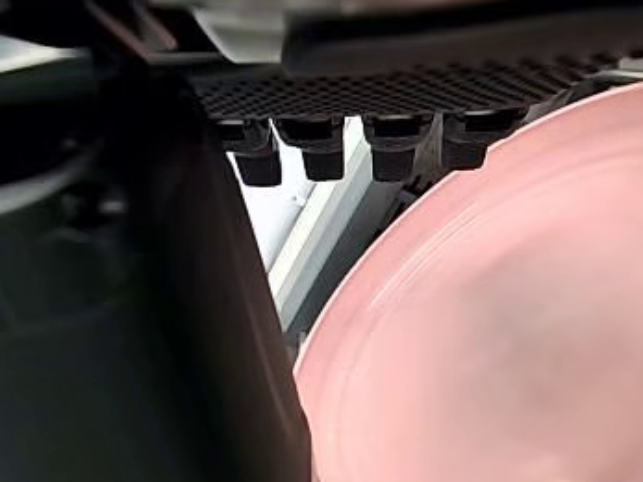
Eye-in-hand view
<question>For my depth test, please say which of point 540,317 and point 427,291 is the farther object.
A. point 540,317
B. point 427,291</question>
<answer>B</answer>
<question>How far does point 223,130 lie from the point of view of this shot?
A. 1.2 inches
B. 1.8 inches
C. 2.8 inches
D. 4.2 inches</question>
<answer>D</answer>
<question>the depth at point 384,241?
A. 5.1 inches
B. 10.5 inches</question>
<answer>B</answer>
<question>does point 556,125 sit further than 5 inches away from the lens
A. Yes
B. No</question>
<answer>A</answer>
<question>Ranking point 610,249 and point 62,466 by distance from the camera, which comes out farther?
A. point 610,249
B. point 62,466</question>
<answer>A</answer>
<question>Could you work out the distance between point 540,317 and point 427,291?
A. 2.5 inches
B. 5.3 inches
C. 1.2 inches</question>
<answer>A</answer>
